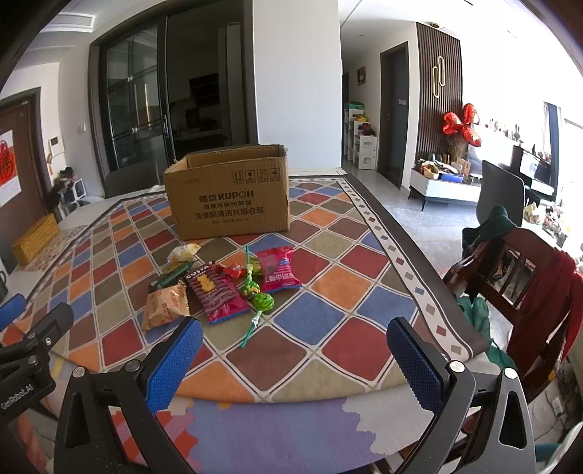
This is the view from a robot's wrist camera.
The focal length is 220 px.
| estimated depth of the spot at (x=451, y=140) | 1.9 meters |
| z offset the spot at (x=294, y=109) from the spot at (x=323, y=364) | 1.1 meters |
| the spot at (x=181, y=113)/the spot at (x=333, y=136) closer to camera | the spot at (x=333, y=136) |
| farther item, the spot at (x=311, y=439) vs the spot at (x=208, y=334) | the spot at (x=208, y=334) |
